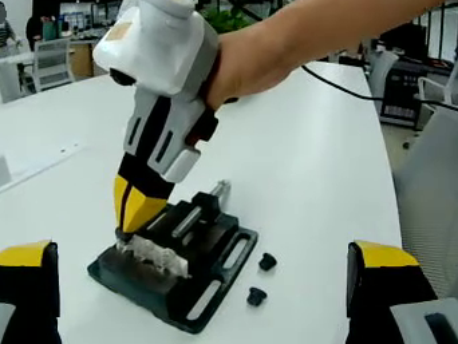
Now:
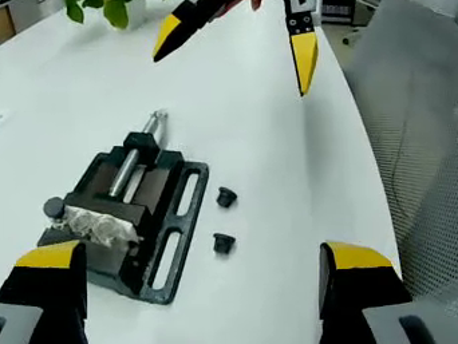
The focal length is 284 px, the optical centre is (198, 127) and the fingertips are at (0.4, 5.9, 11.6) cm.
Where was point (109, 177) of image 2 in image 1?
[173, 223]
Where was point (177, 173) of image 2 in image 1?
[231, 234]
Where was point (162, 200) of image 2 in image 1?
[214, 251]
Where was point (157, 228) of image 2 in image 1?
[205, 272]
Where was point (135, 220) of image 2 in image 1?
[190, 260]
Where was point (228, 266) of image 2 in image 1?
[259, 315]
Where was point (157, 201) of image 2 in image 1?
[209, 251]
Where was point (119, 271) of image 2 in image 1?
[165, 297]
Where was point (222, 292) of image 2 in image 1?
[247, 335]
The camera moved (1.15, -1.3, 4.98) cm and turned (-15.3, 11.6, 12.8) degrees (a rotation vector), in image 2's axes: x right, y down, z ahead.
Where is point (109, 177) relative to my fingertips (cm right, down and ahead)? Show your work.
In image 1: (173, 223)
Lens distortion: too large to triangulate
Estimated depth ~ 26.6 cm
Right of the camera ~ -8.7 cm
Down from the camera ~ 4.9 cm
From the fingertips = (right, down, depth) - fingertips = (-8.7, 4.9, 26.6) - (0.4, 5.9, 11.6) = (-9.1, -1.0, 15.0) cm
Between the fingers? no
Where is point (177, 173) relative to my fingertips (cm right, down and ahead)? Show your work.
In image 1: (231, 234)
Lens distortion: too large to triangulate
Estimated depth ~ 27.6 cm
Right of the camera = (x - centre x) * depth / focal length = (177 - 198) * 27.6 / 284 = -2.0 cm
Down from the camera = (y - centre y) * depth / focal length = (173 - 127) * 27.6 / 284 = 4.5 cm
From the fingertips = (right, down, depth) - fingertips = (-2.0, 4.5, 27.6) - (0.4, 5.9, 11.6) = (-2.4, -1.4, 16.0) cm
Between the fingers? no
